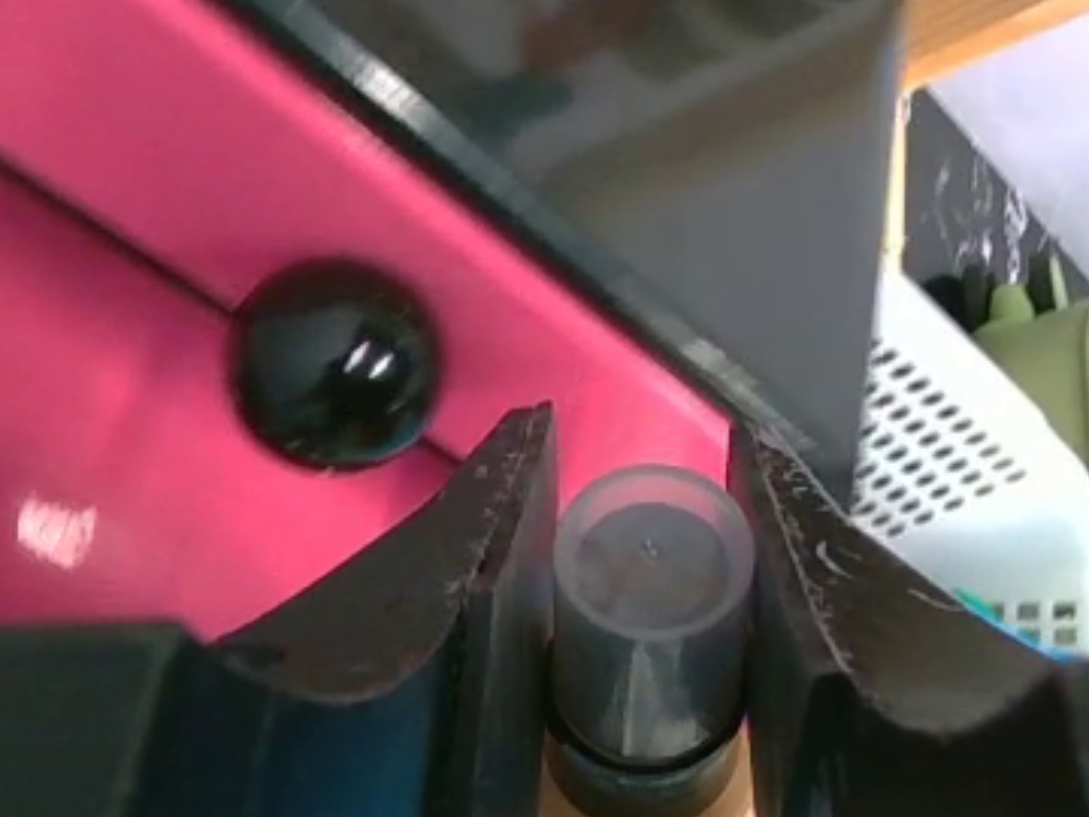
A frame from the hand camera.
Distance from camera: which is greater, the dark round knob seen at <340, 367> or the basket seen at <972, 488>? The basket, it's more distant.
For a two-finger grasp, how wide is the dark round knob seen at <340, 367>? About 2.7 centimetres, judging by the image.
How far apart are the dark round knob seen at <340, 367> and the basket seen at <972, 488> in real space, point to point? Just about 35.5 centimetres.
